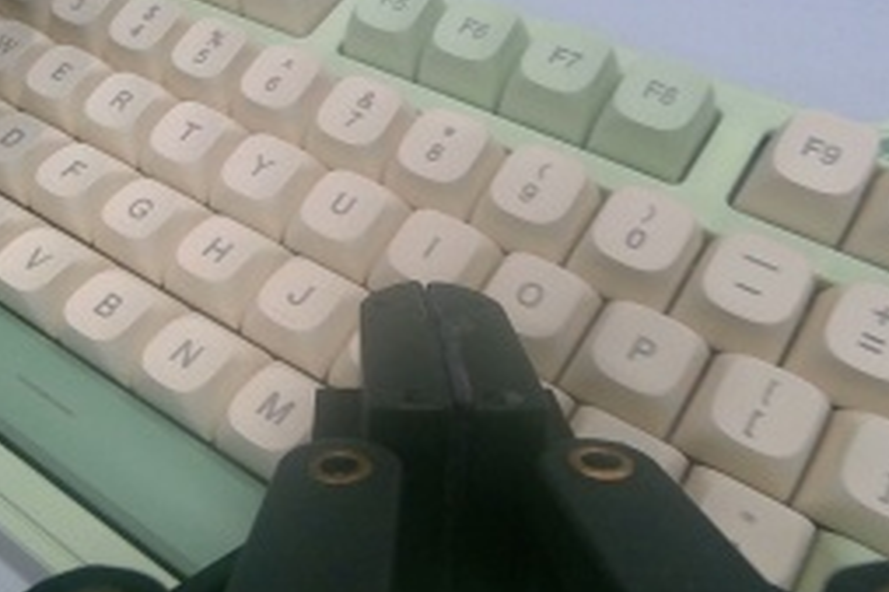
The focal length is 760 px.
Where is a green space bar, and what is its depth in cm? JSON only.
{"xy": [141, 471], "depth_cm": 11.8}
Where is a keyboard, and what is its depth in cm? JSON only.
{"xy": [57, 211], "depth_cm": 14.7}
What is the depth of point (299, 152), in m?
0.144
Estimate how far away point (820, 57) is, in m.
0.191
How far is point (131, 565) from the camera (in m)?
0.115
